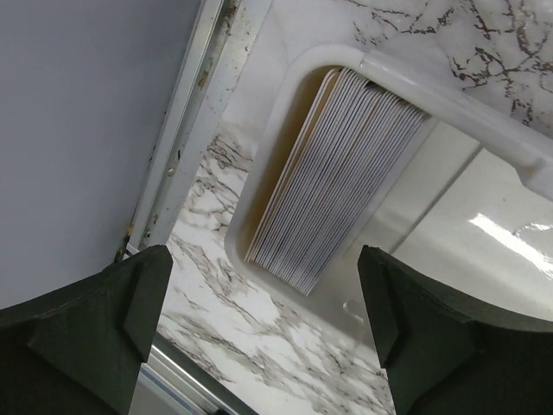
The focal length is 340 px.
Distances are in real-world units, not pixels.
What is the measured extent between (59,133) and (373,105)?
157 millimetres

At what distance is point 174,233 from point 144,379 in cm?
25.9

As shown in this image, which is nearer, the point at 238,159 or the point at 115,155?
the point at 238,159

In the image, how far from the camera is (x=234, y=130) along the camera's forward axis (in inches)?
7.31

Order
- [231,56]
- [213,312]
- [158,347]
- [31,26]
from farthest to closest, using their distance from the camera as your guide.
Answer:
[158,347] > [213,312] > [231,56] > [31,26]

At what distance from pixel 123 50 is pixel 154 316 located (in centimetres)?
13.1

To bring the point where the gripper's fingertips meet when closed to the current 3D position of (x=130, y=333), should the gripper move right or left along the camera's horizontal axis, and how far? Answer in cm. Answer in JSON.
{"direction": "left", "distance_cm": 4.1}

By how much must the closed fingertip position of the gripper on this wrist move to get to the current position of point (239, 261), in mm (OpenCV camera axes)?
(-10, 2, -4)

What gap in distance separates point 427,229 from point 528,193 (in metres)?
0.042

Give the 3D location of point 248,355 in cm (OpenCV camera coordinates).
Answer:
(-2.6, 12.3, 28.8)

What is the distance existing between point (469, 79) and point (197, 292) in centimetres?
23.3

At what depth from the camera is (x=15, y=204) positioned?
182mm

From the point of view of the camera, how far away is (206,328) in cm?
29.5

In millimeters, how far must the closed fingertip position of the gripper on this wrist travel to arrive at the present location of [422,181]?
78

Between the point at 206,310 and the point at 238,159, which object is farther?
the point at 206,310

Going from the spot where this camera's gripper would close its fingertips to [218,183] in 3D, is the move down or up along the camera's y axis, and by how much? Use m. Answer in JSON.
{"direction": "up", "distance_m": 0.036}

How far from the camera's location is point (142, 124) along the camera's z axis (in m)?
0.226

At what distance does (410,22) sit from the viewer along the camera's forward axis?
0.129m

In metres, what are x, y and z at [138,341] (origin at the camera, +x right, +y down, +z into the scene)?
(-0.048, 0.045, 0.116)

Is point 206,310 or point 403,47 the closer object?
point 403,47

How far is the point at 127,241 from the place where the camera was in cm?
32.1

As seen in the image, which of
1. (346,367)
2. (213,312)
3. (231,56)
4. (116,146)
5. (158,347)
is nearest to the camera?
(231,56)

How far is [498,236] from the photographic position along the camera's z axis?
0.148 meters

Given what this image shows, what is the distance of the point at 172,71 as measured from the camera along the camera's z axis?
20.8cm

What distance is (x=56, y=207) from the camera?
21.3 centimetres

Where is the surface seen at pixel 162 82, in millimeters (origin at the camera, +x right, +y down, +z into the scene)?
(-72, -80, 209)
